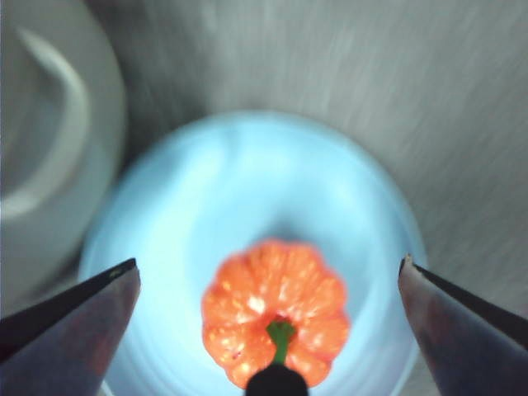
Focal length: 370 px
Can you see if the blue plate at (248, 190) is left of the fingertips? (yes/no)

yes

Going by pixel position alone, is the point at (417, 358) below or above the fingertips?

below

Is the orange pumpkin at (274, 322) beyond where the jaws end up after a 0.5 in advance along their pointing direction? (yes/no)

yes

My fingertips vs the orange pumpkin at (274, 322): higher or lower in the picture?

higher

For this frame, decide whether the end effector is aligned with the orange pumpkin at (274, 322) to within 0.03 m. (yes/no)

no

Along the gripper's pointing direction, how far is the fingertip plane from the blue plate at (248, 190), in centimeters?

about 12.3 cm

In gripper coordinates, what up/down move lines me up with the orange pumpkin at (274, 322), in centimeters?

5.1 cm down

